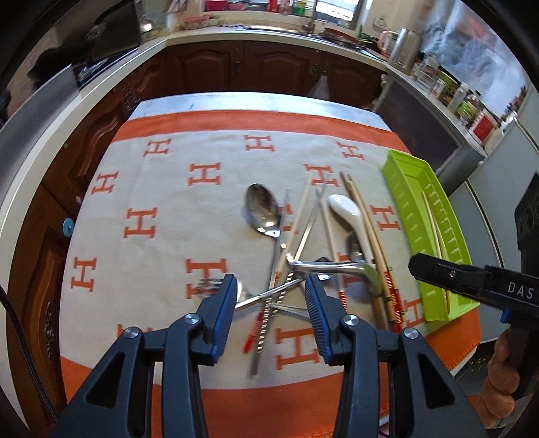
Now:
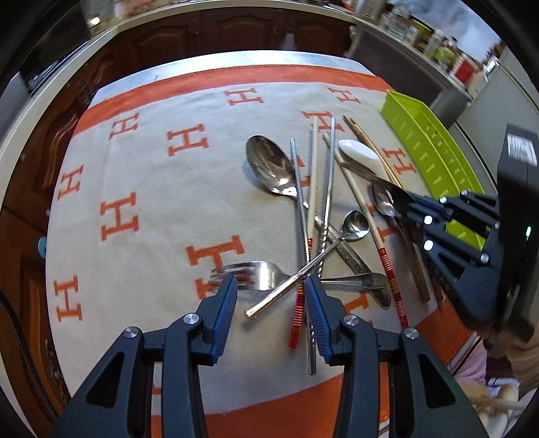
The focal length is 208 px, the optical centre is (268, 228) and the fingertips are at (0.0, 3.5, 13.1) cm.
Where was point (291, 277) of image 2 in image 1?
[256, 298]
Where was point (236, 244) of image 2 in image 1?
[222, 265]
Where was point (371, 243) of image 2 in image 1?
[333, 285]
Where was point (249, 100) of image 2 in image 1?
[262, 147]
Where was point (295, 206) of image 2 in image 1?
[274, 245]
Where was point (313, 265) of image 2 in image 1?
[275, 293]
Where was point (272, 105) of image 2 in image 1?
[280, 155]
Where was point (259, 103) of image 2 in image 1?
[270, 151]
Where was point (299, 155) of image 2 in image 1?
[290, 204]
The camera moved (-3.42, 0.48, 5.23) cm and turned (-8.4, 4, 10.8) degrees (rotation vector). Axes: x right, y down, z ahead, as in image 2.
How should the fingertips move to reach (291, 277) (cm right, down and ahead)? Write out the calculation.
In image 1: (256, 298)
Lens distortion: small
With the camera's turn undone = (256, 298) rotated by (8.4, -4, -10.8) degrees = (252, 268)
Shift in x = 252 - 291 = -39 px
Pixels from centre = 252 - 268 = -16 px
Depth = (focal length * move right - pixels from centre * move ahead) / shift = (208 * (-3.42) - (-16) * 5.23) / (-39) = (-711.36 - (-83.68)) / (-39) = -627.68 / (-39) = 16.1 cm
Right of the camera: about 1.9 cm
Down from the camera: about 3.9 cm
From the fingertips = (right, down, depth) - fingertips = (1.9, 3.9, 16.1) - (0.0, 3.5, 13.1) = (1.9, 0.4, 3.0) cm
Would the fingertips close on that exact spot? no
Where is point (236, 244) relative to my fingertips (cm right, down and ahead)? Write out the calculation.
In image 1: (222, 265)
Lens distortion: small
With the camera's turn undone = (222, 265) rotated by (8.4, -4, -10.8) degrees = (212, 244)
Shift in x = 212 - 236 = -24 px
Pixels from centre = 212 - 268 = -56 px
Depth = (focal length * move right - pixels from centre * move ahead) / shift = (208 * (-3.42) - (-56) * 5.23) / (-24) = (-711.36 - (-292.88)) / (-24) = -418.48 / (-24) = 17.4 cm
Right of the camera = (x - centre x) * depth / focal length = (236 - 268) * 17.4 / 208 = -2.7 cm
Down from the camera = (y - centre y) * depth / focal length = (244 - 228) * 17.4 / 208 = 1.3 cm
From the fingertips = (right, down, depth) - fingertips = (-2.7, 1.3, 17.4) - (0.0, 3.5, 13.1) = (-2.7, -2.2, 4.3) cm
Would the fingertips close on that exact spot? no
